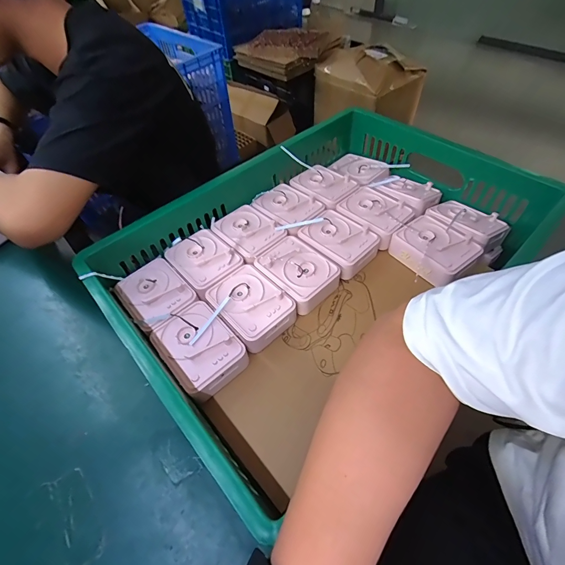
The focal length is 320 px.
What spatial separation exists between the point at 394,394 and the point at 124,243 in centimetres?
46.0

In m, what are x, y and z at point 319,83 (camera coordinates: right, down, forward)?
(0.202, -1.088, 1.762)

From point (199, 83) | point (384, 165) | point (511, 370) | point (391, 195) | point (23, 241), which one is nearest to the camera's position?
point (511, 370)

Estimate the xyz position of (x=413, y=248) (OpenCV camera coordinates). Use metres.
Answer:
(0.225, -0.059, 0.553)

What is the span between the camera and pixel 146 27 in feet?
3.89

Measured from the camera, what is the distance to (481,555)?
375 millimetres

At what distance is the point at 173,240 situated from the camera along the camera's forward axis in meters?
0.57

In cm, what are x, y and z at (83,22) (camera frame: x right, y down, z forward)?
(-31.3, -40.9, 50.9)

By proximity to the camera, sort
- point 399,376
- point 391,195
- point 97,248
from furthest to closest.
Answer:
1. point 391,195
2. point 97,248
3. point 399,376

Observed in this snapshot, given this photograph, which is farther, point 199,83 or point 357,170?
point 199,83

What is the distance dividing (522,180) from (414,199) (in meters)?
0.17

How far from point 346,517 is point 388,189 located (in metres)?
0.58

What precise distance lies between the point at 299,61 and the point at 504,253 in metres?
1.51

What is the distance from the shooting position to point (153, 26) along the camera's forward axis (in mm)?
1189

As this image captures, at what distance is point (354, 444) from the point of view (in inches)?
10.16

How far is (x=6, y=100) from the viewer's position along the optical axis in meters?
0.72

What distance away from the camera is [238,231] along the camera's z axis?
0.59 m

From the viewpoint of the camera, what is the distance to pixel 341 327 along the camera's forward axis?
0.51 m

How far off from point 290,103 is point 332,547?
2091 millimetres

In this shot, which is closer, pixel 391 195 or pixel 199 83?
pixel 391 195

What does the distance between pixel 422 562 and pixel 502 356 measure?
330mm

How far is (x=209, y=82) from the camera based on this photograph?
1.07m

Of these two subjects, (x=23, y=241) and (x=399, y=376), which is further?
(x=23, y=241)
